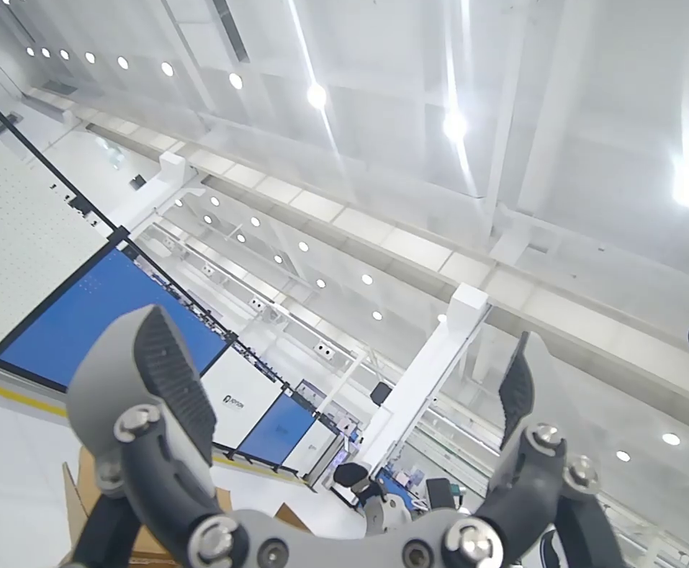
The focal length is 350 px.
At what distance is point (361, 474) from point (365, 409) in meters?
10.37

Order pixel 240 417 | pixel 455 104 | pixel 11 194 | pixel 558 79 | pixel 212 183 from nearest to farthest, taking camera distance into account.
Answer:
pixel 11 194 < pixel 240 417 < pixel 558 79 < pixel 455 104 < pixel 212 183

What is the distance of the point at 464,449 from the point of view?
10.24m

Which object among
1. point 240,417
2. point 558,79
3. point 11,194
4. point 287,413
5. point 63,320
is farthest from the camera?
point 558,79

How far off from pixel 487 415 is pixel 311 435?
7.24 meters

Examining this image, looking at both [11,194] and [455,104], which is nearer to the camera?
[11,194]

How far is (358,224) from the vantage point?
10498 mm

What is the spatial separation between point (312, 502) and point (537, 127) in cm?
813.1

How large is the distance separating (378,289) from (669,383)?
769.2 centimetres

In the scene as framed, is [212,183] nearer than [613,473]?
No

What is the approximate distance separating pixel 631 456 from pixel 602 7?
1058.8 centimetres

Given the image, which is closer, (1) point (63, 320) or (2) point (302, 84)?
(1) point (63, 320)

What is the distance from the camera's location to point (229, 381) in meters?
3.56

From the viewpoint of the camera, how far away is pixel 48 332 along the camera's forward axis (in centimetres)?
210.2

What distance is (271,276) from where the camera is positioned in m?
13.33

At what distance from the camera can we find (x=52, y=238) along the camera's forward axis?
195.3 centimetres

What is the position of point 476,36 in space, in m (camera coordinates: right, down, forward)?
(2.541, -4.788, 6.805)

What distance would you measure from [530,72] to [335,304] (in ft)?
28.56

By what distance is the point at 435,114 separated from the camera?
8.31 metres

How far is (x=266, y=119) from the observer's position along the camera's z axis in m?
11.04

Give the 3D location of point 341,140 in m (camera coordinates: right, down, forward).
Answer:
(-0.081, -4.122, 10.258)

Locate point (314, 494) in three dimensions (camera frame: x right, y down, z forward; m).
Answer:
(-0.539, 3.755, 5.769)

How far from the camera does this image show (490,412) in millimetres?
10532
